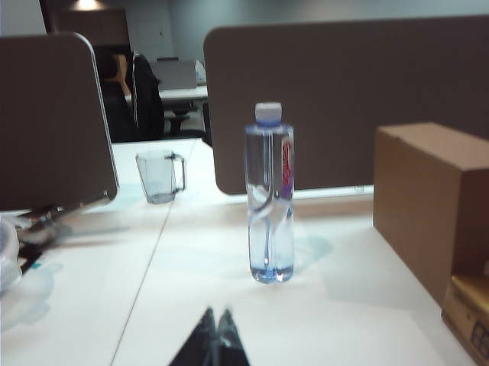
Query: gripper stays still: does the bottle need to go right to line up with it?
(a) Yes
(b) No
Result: b
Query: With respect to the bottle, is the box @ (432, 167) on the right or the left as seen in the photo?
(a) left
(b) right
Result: b
